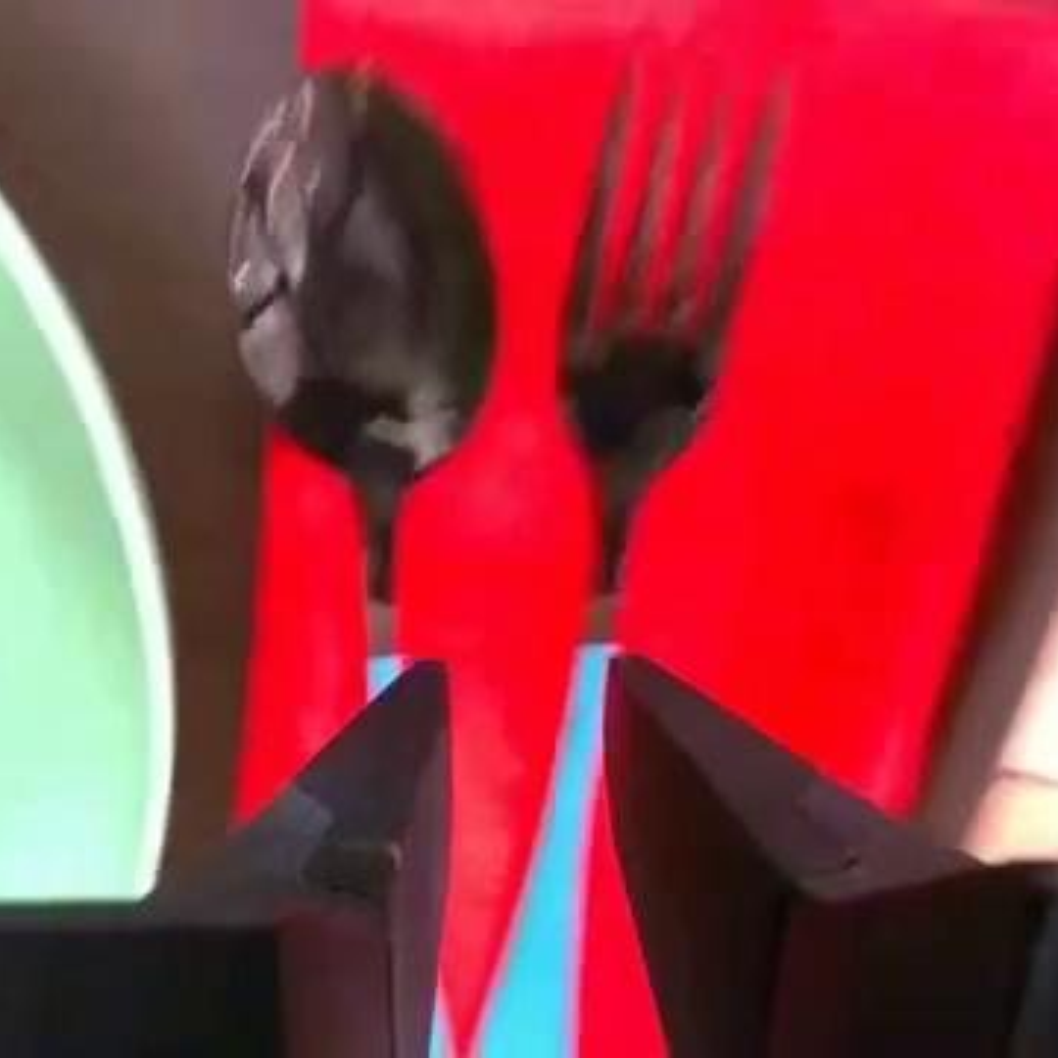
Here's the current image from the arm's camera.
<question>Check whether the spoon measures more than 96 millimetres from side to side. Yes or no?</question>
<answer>No.</answer>
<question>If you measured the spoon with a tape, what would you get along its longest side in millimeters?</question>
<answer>Estimated 88 millimetres.</answer>
